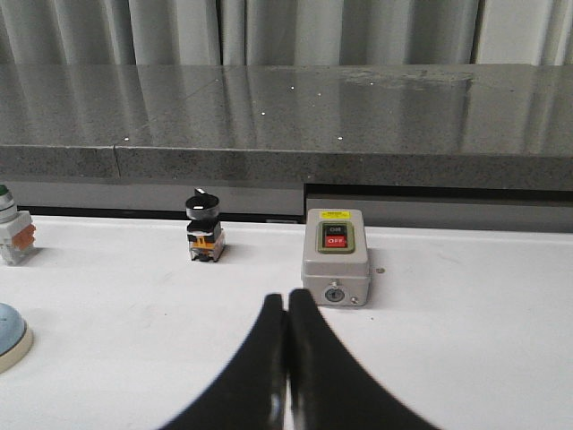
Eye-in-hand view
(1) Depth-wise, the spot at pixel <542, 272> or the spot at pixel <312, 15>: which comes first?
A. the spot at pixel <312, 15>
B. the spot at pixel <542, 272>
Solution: B
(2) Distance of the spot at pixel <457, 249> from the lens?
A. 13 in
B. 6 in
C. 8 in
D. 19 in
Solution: D
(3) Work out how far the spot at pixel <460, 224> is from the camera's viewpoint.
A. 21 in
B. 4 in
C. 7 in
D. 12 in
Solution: A
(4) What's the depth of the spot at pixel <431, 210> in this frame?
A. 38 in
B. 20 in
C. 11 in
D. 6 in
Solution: B
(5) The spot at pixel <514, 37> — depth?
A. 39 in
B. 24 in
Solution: A
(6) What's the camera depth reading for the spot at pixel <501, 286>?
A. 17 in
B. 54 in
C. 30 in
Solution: A
